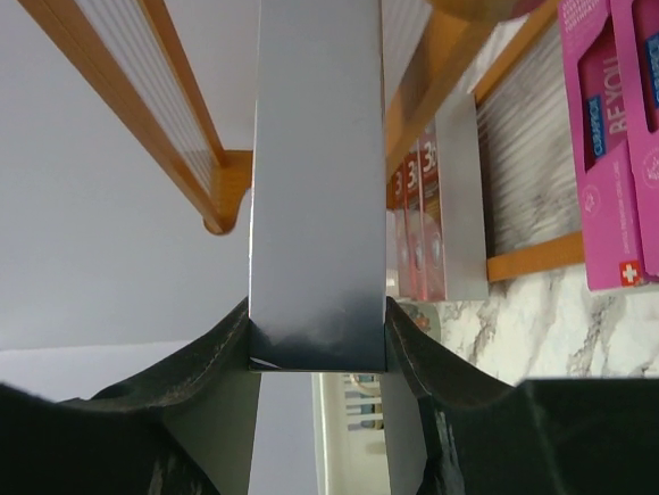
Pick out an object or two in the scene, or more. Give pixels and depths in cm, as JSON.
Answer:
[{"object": "silver carton", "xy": [314, 165], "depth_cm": 12.4}]

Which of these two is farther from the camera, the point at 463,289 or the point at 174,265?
the point at 174,265

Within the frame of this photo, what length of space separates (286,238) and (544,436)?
96 millimetres

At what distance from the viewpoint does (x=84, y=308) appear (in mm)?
889

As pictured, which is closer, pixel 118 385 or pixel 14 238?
pixel 118 385

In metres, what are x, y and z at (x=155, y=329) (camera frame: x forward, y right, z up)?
(0.969, -0.377, -0.177)

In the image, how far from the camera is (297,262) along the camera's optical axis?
12.1cm

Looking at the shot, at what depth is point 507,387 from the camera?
0.240ft

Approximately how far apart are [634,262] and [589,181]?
48 millimetres

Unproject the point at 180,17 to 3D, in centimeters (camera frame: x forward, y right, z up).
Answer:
(43.0, -14.4, 22.2)

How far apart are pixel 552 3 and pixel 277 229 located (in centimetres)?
28.6

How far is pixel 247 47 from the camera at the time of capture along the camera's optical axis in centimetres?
46.3

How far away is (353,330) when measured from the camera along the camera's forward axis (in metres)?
0.12

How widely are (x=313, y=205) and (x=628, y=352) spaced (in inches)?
9.64

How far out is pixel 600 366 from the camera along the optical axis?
0.945 ft

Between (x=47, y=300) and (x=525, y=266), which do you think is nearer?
(x=525, y=266)

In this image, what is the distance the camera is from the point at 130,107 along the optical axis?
0.769 feet

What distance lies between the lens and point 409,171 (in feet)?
1.66
